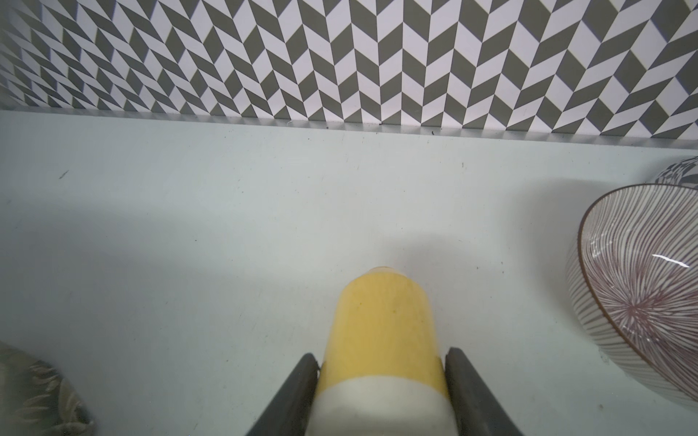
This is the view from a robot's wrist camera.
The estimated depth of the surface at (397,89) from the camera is 11.1 in.
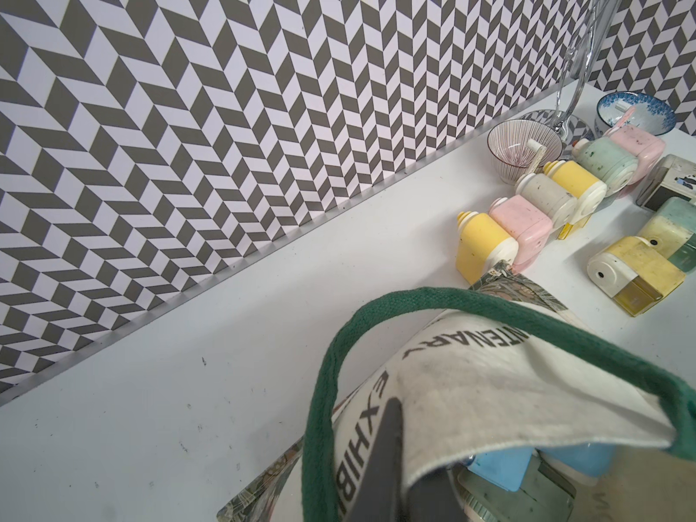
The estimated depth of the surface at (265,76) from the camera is 14.5 in.
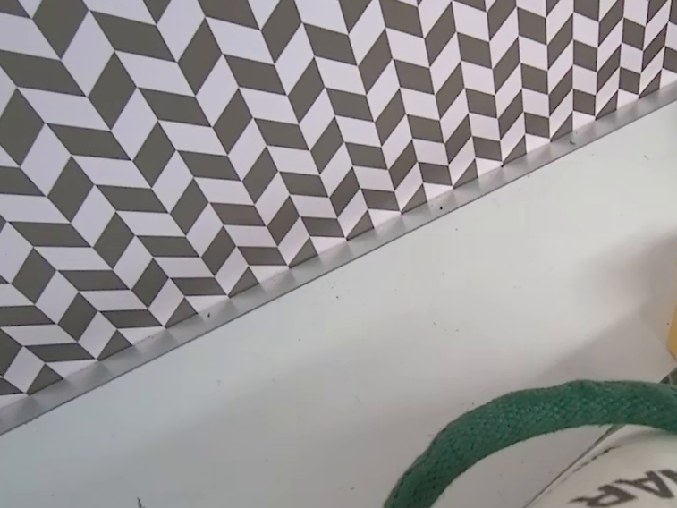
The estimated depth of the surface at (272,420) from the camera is 17.8 in.
